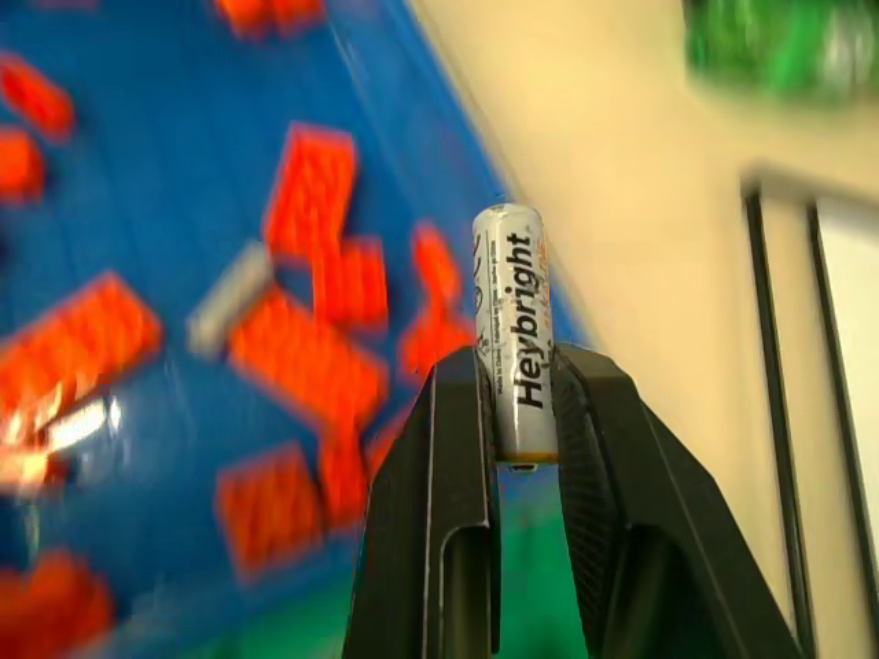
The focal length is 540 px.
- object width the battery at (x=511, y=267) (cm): 1.4
